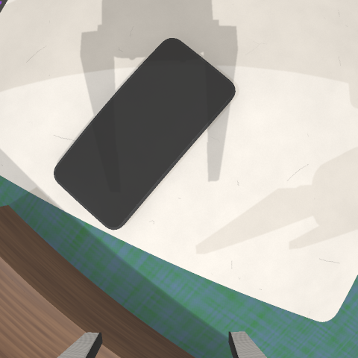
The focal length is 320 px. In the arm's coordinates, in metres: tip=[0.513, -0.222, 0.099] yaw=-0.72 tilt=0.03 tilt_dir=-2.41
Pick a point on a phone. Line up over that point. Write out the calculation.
Phone: at (143, 132)
Where the gripper would land: (172, 274)
Gap right in the picture ≈ -0.017 m
Gap up in the picture ≈ 0.106 m
Picture right, in the arm's axes = (cos(yaw), sin(yaw)) = (cos(-0.72), sin(-0.72)) = (0.752, -0.659)
Picture up, in the arm's axes = (-sin(yaw), cos(yaw)) = (0.659, 0.752)
Move = gap right × picture right + gap up × picture up = -0.017 × (0.752, -0.659) + 0.106 × (0.659, 0.752) = (0.057, 0.091) m
Goal = tip + move = (0.513, -0.222) + (0.057, 0.091) = (0.570, -0.131) m
Length of the move = √(0.057² + 0.091²) = 0.107 m
Lined up before moving (within 0.02 m)? 0.107 ≥ 0.02, so no
